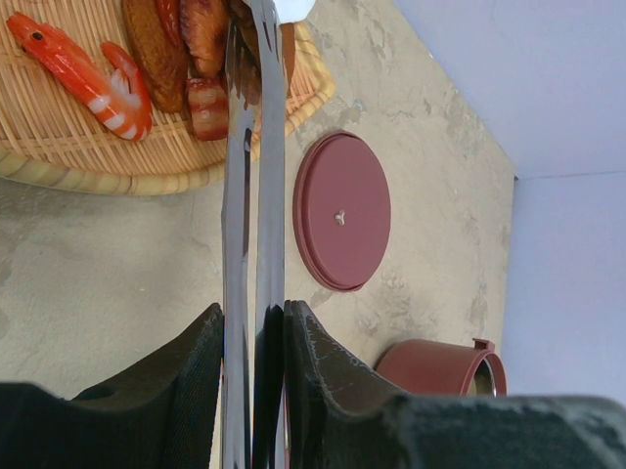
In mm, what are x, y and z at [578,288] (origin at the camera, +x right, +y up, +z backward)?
(483, -99, -802)

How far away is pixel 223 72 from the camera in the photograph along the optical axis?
250 millimetres

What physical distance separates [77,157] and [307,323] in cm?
13.6

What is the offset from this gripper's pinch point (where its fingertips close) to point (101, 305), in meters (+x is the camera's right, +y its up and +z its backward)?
(-0.095, -0.013, -0.069)

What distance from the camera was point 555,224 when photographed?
0.853 m

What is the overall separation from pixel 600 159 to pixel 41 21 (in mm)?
864

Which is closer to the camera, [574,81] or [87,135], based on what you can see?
[87,135]

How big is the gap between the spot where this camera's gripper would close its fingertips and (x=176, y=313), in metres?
0.127

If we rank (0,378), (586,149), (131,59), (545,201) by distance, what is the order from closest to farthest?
(0,378) → (131,59) → (586,149) → (545,201)

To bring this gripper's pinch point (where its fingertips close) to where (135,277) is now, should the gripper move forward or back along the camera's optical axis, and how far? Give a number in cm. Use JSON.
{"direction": "forward", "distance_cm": 8.5}

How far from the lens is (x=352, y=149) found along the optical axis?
0.387 meters

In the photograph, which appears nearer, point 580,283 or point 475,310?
point 475,310

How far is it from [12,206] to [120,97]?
72mm

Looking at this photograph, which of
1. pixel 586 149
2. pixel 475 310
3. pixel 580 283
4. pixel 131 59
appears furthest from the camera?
pixel 580 283

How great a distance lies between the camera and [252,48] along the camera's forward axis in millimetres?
197

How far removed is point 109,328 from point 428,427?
223mm

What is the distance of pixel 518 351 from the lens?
0.832 meters

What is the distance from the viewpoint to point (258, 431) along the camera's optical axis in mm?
124

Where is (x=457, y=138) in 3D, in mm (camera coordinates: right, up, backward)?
(202, 136, -612)

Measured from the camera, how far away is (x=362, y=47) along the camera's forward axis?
0.416 metres

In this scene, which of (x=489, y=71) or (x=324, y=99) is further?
(x=489, y=71)

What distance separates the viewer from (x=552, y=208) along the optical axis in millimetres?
864

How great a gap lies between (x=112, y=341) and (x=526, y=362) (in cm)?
80.7

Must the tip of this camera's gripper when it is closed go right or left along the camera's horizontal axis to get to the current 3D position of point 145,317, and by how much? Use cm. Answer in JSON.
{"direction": "left", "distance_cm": 7.9}

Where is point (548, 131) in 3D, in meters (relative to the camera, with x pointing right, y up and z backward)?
(0.378, 0.167, -0.708)

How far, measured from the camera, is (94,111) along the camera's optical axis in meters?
0.190

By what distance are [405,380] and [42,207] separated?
337mm
